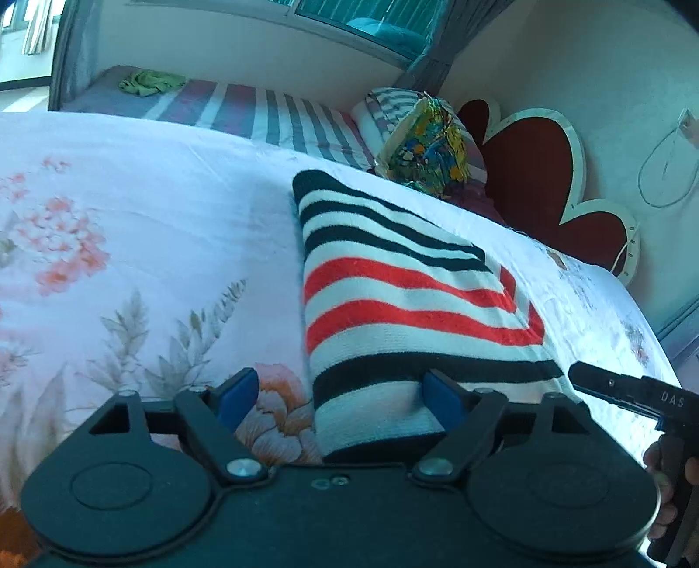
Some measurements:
Operator: In this image, which is closer: the red headboard located at column 532, row 183 or the green cloth located at column 150, row 81?
Robot: the green cloth
Operator: Check the photo: how much farther is the striped bed located at column 261, row 110 than the floral bedsheet located at column 130, row 244? A rough figure will do. Don't use digits.
Robot: ninety-nine centimetres
Operator: Give me the range from the camera to pixel column 178, row 323. A rough figure will do. Don't use digits.
Robot: seventeen centimetres
Operator: which one closer to camera, pixel column 223, row 309 or pixel column 118, row 451?
Robot: pixel column 118, row 451
Operator: Guess how far pixel column 576, row 247 is from the lens. A rough figure will do. Don't use digits.
Robot: one hundred three centimetres
Operator: which of pixel column 314, row 321 and pixel column 381, row 87 does the camera see from farther away
Robot: pixel column 381, row 87
